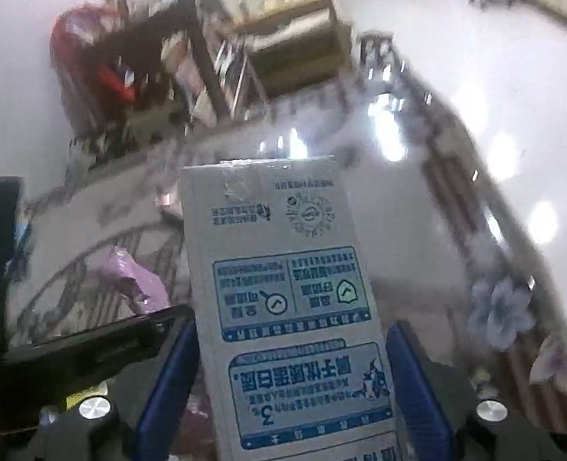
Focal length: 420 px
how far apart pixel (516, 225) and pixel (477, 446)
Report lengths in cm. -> about 35.6cm
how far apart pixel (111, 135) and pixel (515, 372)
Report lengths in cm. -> about 94.6cm
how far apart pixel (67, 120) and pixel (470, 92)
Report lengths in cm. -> about 177.4cm
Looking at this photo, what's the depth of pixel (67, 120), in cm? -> about 113.0cm
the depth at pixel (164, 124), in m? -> about 0.874m
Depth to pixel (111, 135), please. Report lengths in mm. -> about 930mm
